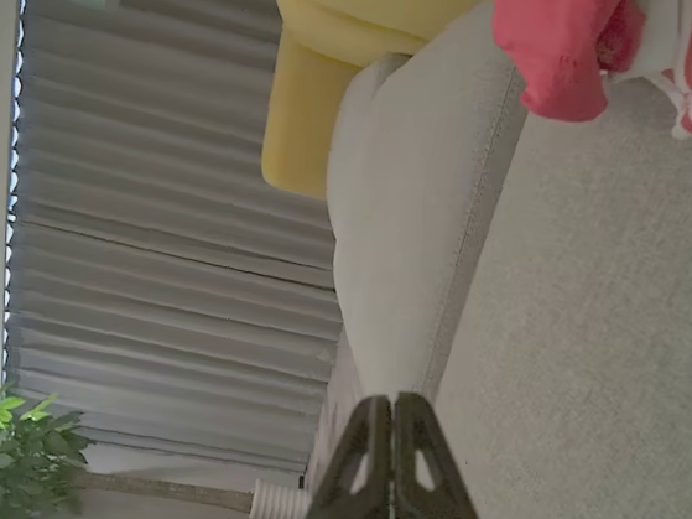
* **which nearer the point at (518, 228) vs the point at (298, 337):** the point at (518, 228)
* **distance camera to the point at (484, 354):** 0.32m
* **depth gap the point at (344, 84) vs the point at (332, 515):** 2.65m
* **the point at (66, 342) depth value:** 3.84m
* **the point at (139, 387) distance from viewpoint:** 3.93m
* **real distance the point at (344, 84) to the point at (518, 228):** 2.49m
